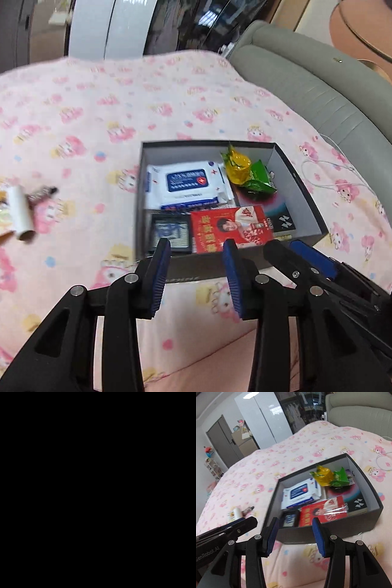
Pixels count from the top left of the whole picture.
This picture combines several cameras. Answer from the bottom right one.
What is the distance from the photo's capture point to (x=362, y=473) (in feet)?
0.615

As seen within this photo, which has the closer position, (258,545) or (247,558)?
(247,558)

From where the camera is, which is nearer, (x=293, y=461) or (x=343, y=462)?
(x=343, y=462)

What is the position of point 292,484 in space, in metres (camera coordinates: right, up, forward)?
(-0.005, 0.022, 0.386)

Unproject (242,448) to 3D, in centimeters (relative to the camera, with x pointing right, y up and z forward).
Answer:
(-123.4, 101.3, 182.4)

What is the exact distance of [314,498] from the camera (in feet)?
0.926

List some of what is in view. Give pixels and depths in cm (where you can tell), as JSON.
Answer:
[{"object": "white cable", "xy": [391, 461]}, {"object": "box", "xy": [371, 488], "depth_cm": 15.2}]

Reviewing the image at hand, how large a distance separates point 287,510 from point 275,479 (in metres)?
0.290

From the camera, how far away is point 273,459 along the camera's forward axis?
2.641 ft

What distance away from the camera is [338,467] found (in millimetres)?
311

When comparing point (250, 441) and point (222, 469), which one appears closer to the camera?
point (250, 441)

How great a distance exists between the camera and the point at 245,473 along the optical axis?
82.0 centimetres

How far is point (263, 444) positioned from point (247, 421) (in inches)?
26.71

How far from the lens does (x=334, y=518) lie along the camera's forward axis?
0.212 meters

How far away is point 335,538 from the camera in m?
0.070

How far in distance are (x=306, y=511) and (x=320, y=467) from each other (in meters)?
0.159

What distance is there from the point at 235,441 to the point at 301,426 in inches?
59.53

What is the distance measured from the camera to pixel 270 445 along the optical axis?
181.0 centimetres
